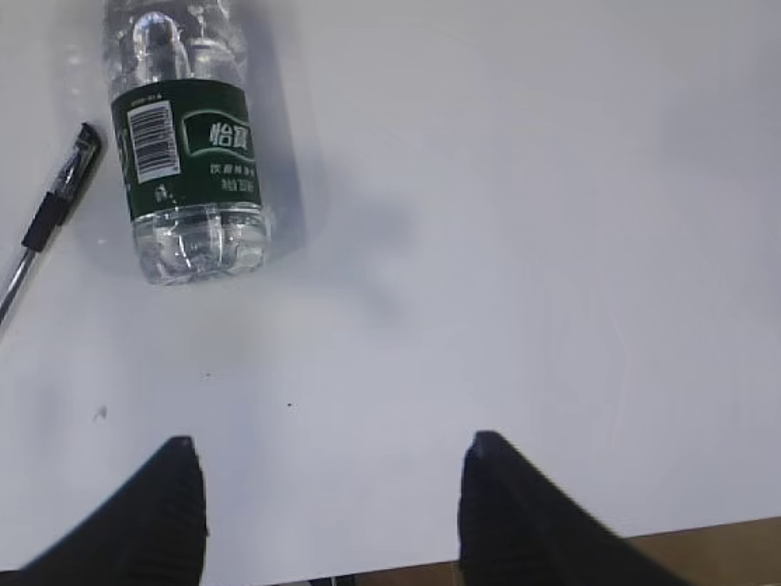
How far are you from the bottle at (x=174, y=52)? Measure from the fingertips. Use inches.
9.1 in

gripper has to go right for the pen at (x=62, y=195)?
nope

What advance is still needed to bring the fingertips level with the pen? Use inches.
9.5 in

